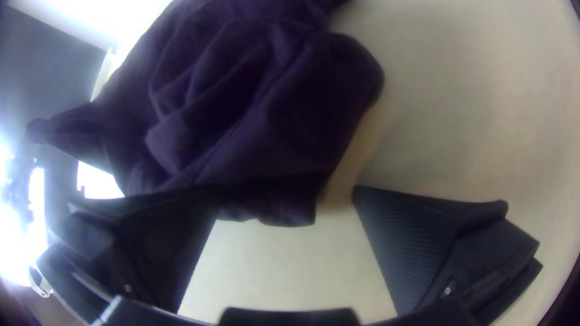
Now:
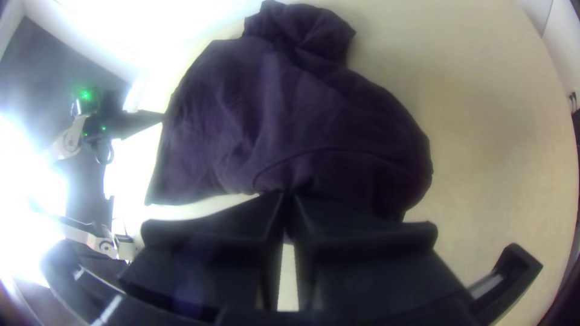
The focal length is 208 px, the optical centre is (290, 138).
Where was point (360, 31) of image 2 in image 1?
out of view
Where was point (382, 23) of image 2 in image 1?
out of view
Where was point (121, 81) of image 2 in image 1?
[99, 51]
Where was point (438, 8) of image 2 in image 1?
out of view
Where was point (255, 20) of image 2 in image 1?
out of view
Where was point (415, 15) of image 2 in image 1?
out of view
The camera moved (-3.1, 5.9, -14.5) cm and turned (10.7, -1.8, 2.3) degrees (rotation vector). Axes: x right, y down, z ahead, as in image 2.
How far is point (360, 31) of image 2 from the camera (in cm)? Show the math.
Match in image 1: out of view, so can't triangulate
Estimated depth ≈ 29.0 cm
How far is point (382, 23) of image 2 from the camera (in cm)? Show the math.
Match in image 1: out of view, so can't triangulate
Estimated depth ≈ 27.8 cm
